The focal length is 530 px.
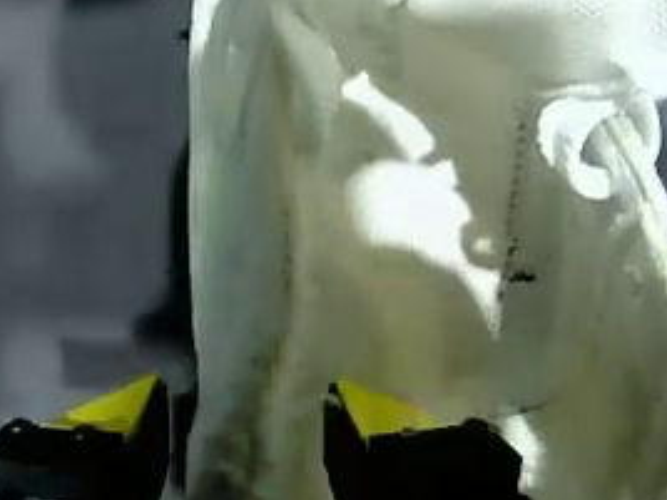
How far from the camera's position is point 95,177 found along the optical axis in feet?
0.506

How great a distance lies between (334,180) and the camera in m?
0.152

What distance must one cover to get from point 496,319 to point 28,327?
0.149 meters

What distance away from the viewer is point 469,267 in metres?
0.154

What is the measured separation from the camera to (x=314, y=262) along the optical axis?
0.152 metres

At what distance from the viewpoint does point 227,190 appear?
0.497ft

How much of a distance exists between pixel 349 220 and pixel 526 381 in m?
0.079

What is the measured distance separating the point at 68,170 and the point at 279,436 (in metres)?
0.107

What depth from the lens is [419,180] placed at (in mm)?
152

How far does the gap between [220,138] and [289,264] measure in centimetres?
4.3

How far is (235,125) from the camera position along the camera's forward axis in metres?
0.151

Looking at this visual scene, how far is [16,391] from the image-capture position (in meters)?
0.150

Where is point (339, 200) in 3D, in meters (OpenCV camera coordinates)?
(0.002, -0.014, 0.152)

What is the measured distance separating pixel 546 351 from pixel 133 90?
0.517ft

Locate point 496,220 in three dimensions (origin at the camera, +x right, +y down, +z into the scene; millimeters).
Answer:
(49, -8, 152)

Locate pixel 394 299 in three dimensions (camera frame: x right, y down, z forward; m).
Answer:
(0.018, 0.015, 0.153)

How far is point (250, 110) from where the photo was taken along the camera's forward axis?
0.150 meters

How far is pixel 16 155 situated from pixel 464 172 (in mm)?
145
